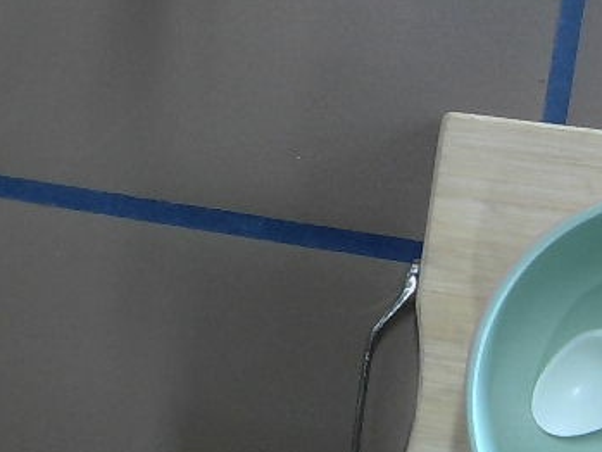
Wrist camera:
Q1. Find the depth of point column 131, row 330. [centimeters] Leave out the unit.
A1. 36.0

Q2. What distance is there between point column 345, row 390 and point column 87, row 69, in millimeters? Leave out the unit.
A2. 181

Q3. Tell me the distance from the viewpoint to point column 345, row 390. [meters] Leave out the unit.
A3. 0.343

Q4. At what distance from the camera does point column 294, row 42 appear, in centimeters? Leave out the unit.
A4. 34.6

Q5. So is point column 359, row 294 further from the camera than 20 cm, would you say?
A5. Yes.

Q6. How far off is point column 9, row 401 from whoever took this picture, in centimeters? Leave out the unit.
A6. 37.1

